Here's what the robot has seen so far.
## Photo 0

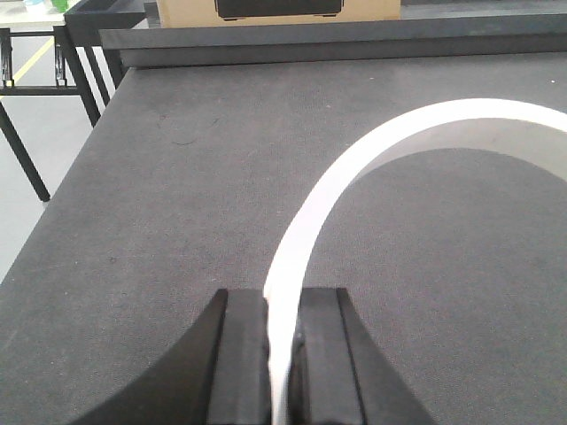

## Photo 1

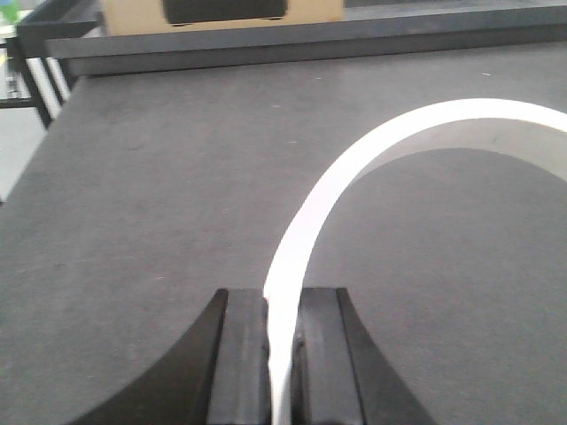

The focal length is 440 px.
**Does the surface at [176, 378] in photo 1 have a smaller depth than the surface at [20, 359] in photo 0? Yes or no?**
yes

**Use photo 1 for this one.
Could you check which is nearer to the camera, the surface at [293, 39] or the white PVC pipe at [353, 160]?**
the white PVC pipe at [353, 160]

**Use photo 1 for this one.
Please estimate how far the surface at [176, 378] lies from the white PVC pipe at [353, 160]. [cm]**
about 7.1 cm

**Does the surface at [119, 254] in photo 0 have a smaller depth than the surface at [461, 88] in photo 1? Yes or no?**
yes

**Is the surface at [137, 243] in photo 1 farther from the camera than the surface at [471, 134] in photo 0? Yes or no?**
yes

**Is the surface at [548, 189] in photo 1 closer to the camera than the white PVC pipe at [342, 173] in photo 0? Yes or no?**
no

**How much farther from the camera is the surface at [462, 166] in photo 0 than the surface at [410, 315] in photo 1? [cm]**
18.9 cm

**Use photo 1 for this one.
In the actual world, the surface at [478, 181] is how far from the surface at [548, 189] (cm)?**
about 8.3 cm

